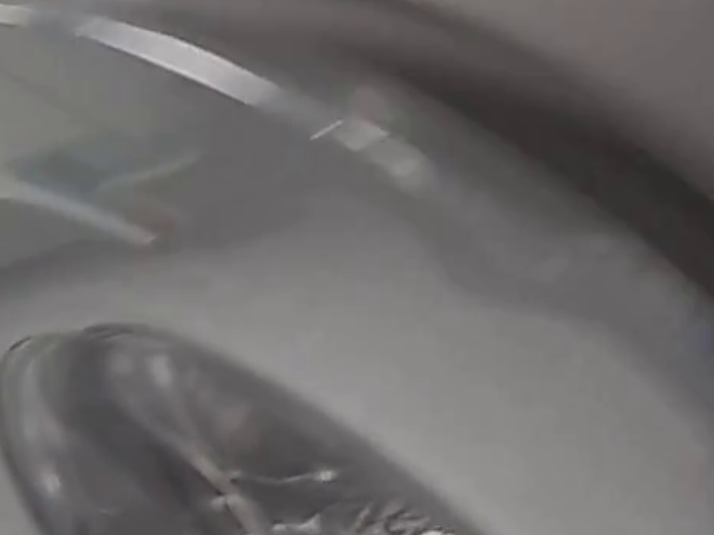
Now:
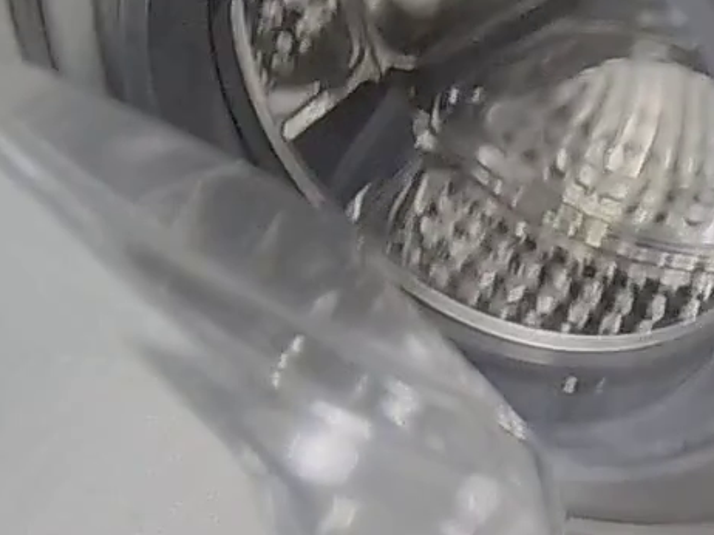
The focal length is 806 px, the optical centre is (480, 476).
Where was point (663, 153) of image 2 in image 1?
hidden
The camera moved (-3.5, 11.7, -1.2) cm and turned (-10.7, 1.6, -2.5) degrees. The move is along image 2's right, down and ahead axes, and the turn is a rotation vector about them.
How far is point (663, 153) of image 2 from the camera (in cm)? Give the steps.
Same point in image 1: hidden, so can't triangulate
Estimated depth: about 54.1 cm
